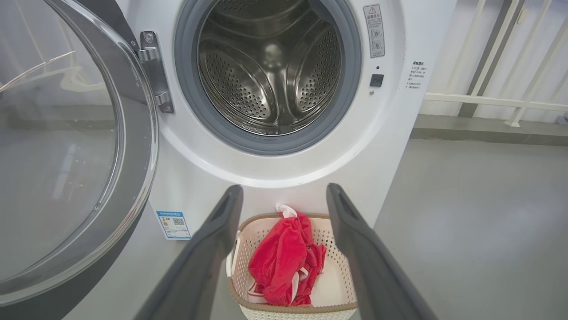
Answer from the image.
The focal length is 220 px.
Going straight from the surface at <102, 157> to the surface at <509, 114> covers 215.0cm.
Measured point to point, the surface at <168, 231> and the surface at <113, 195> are 35.3cm apart.
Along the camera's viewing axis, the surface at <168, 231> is 59.2cm out.
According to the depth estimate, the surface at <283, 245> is 43.1cm from the camera.
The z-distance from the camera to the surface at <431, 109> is 147.6cm.
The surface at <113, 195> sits 28.8cm from the camera.
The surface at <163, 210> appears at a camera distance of 54.7cm.
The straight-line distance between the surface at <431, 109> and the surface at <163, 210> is 168.4cm.
